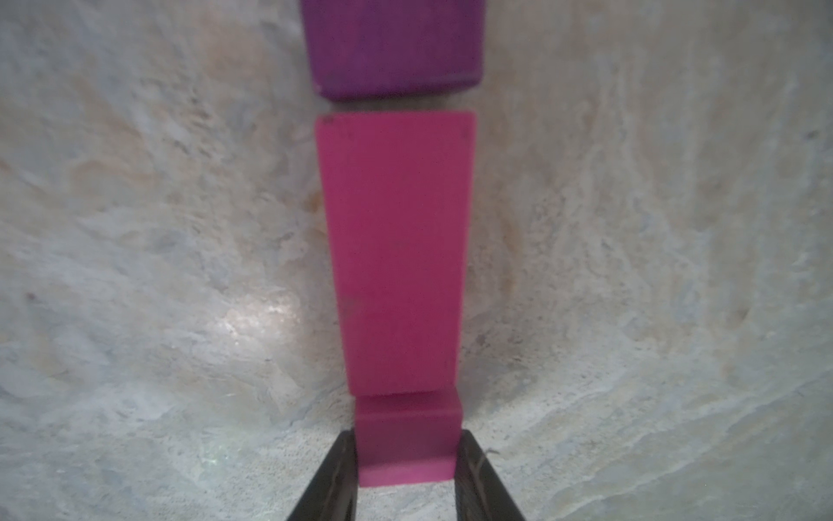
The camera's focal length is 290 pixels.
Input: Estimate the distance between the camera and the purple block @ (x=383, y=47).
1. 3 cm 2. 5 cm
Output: 2. 5 cm
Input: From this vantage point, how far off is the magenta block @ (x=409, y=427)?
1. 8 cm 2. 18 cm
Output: 1. 8 cm
